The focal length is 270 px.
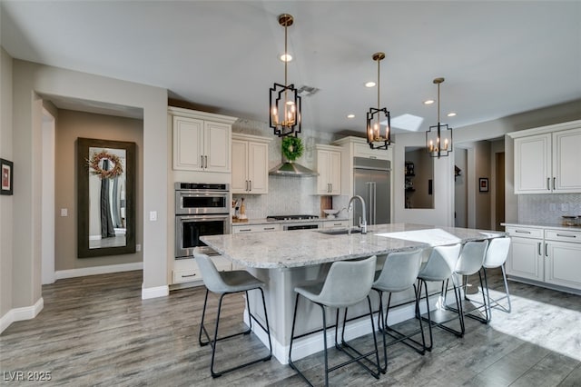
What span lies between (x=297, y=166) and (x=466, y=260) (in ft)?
10.6

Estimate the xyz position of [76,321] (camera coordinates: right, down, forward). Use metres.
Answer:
(-2.29, 1.36, 2.92)

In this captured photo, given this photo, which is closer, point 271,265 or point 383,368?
point 271,265

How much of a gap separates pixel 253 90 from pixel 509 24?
9.19 feet

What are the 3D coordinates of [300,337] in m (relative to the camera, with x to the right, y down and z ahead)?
(0.09, 1.18, 2.24)

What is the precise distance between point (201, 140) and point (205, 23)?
6.33ft

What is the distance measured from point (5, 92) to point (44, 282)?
2.84m

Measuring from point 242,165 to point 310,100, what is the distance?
1.58m

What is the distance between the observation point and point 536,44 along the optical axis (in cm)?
260

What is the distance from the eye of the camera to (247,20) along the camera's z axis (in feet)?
7.50

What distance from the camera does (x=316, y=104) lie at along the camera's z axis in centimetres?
436

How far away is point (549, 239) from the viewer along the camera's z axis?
3.94m

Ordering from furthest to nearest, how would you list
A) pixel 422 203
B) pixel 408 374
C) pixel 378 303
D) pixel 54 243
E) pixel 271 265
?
pixel 422 203 → pixel 54 243 → pixel 378 303 → pixel 408 374 → pixel 271 265

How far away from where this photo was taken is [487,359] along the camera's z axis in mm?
2227

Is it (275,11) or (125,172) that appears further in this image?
(125,172)

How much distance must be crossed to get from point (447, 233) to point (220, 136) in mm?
3342

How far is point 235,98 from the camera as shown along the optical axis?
4.12 meters

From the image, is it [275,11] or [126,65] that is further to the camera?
[126,65]

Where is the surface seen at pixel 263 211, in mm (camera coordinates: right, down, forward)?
(-524, 347, 5344)

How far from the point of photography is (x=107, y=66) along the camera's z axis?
3.08 m

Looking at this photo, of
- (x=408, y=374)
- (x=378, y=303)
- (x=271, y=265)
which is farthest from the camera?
(x=378, y=303)

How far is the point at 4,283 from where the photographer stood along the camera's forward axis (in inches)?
108

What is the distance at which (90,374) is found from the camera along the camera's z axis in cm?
204
